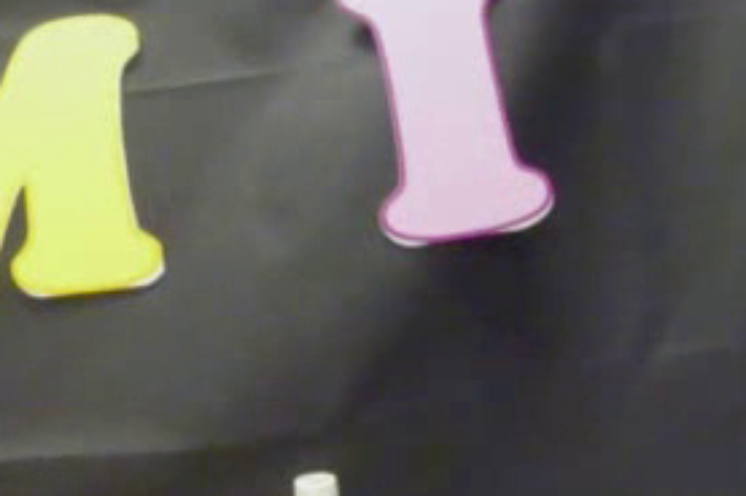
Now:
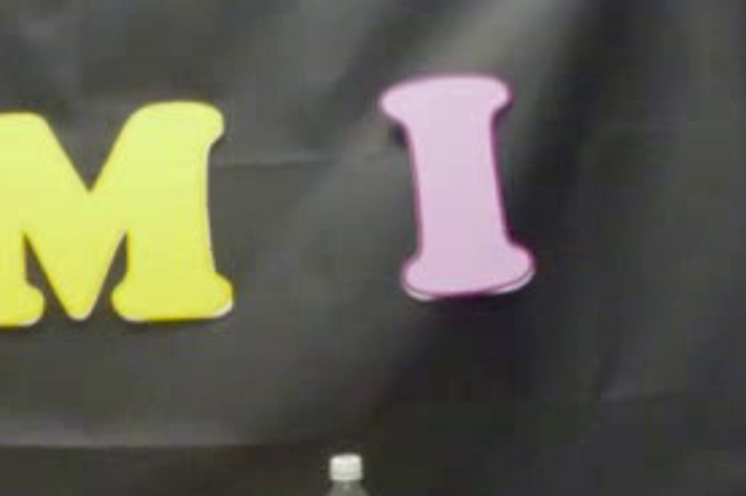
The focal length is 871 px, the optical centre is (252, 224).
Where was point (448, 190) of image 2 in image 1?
[433, 101]
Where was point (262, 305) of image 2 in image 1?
[202, 267]
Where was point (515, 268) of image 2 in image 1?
[528, 197]
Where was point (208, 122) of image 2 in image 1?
[120, 38]
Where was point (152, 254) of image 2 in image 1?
[58, 210]
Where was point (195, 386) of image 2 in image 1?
[125, 376]
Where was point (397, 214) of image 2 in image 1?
[369, 137]
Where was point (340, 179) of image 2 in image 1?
[293, 97]
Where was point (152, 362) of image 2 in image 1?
[69, 348]
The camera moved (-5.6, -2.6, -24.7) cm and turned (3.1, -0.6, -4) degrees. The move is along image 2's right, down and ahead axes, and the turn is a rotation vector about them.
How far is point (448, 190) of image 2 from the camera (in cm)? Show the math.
Match in image 1: (433, 101)
Lens distortion: too large to triangulate
Estimated depth ≈ 104.1 cm
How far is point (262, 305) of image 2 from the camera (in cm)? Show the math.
Match in image 1: (202, 267)
Lens distortion: too large to triangulate
Estimated depth ≈ 106.7 cm
